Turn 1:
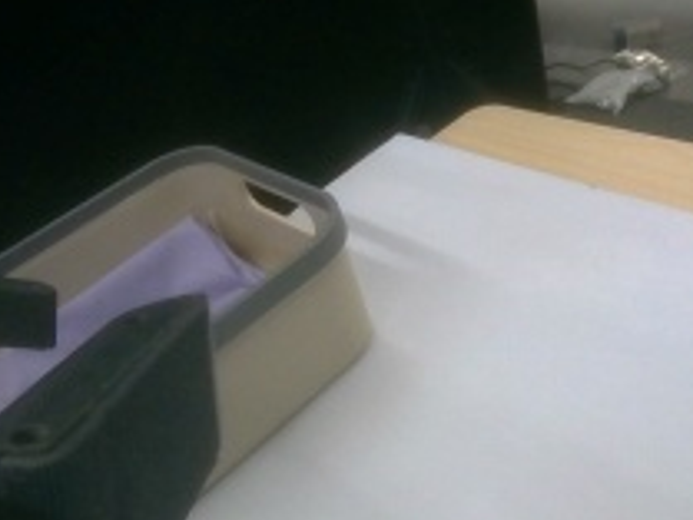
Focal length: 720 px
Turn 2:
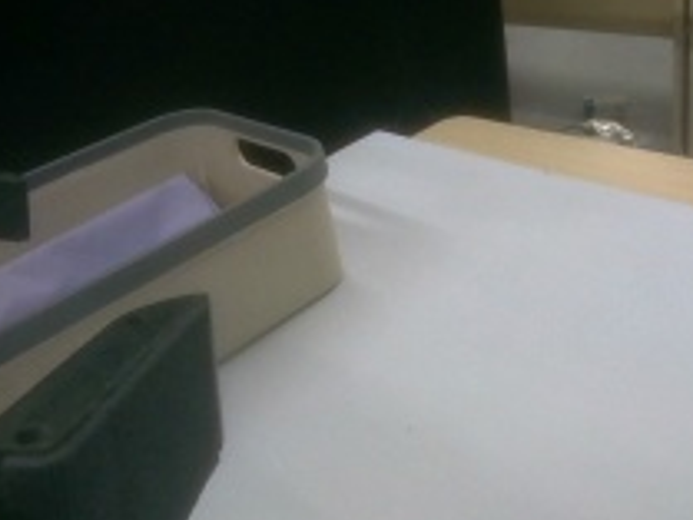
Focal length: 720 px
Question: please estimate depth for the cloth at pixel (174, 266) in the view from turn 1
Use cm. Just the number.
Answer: 50.2

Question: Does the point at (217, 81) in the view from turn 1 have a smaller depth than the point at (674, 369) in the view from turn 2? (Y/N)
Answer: N

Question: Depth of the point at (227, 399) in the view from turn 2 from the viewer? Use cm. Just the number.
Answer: 40.4

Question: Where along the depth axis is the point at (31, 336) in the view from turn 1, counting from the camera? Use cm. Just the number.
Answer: 27.6

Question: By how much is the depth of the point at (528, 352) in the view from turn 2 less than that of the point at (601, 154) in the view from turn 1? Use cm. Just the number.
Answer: 16.7

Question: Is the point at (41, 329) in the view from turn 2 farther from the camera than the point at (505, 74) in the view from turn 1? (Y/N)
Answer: N

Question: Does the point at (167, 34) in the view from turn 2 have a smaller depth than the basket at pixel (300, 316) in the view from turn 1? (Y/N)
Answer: N

